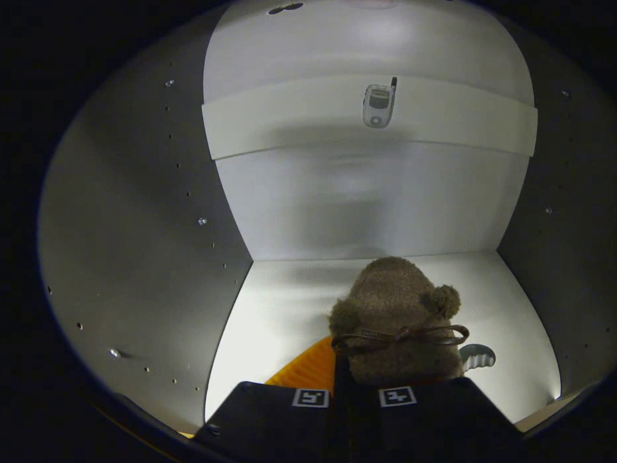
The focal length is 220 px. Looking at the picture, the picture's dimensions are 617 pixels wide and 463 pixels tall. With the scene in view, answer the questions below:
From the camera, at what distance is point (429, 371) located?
7.6cm

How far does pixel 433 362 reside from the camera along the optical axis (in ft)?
0.265

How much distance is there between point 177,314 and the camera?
138 mm

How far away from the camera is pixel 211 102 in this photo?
0.541 ft
